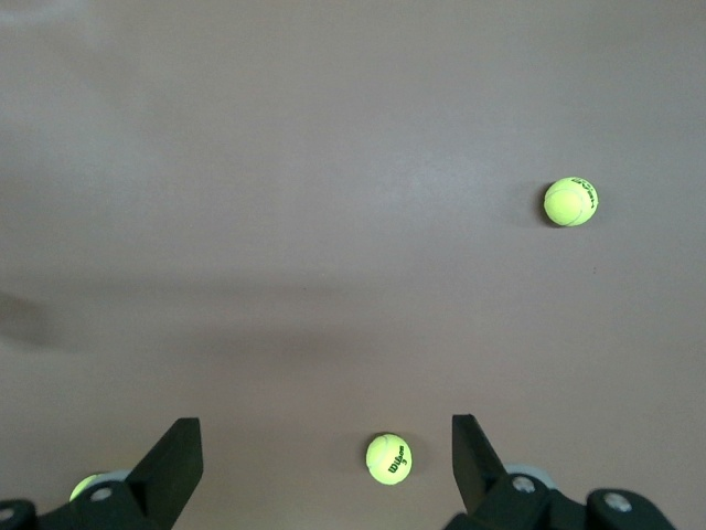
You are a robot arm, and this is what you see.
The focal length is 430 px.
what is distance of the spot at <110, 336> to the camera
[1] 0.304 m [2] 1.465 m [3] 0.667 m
[3] 0.667 m
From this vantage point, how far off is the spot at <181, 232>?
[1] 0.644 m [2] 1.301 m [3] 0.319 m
[1] 0.644 m
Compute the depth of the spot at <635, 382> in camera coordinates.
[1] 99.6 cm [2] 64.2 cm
[2] 64.2 cm
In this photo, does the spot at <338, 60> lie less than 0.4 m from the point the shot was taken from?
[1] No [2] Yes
[1] No
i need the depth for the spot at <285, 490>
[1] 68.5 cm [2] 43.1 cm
[1] 68.5 cm
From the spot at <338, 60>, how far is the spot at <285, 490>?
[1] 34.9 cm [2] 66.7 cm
[2] 66.7 cm
